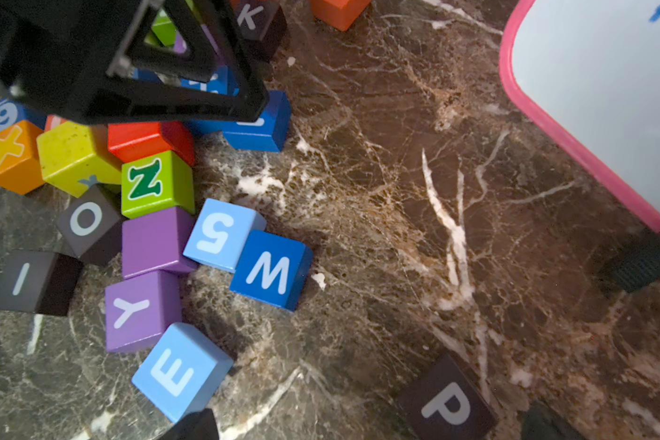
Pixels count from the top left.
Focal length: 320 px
Q: Facing the same way as the lens, would the blue block near (x=181, y=373) be off to your left or right?
a. left
b. right
A: a
Q: Using only one horizontal arrow key, which one, left or right, walks a crosshair from the yellow block near (x=77, y=161) onto the blue block near (x=181, y=373)?
a. right
b. left
A: a
Q: Ranked by vertical place in the image, with rank 1 nearest the top edge, which of the yellow block near (x=77, y=161) or the blue block near (x=181, y=373) has the higher-numbered rank?
a. the blue block
b. the yellow block
A: a
